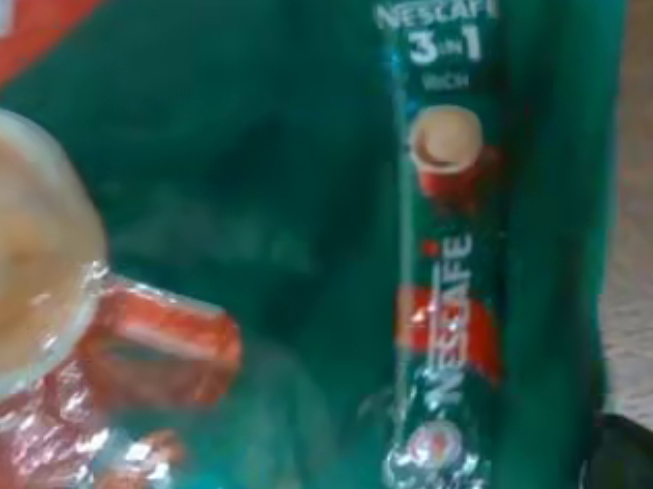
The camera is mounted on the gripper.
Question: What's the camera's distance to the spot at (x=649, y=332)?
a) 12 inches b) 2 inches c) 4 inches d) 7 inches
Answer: d)

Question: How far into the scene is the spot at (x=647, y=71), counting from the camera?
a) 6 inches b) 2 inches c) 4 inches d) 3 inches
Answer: a)

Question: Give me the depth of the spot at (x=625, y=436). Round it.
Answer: 4 inches

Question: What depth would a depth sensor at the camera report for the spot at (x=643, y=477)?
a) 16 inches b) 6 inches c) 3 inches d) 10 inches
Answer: c)

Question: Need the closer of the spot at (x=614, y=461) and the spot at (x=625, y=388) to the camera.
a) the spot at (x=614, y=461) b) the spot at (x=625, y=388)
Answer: a)

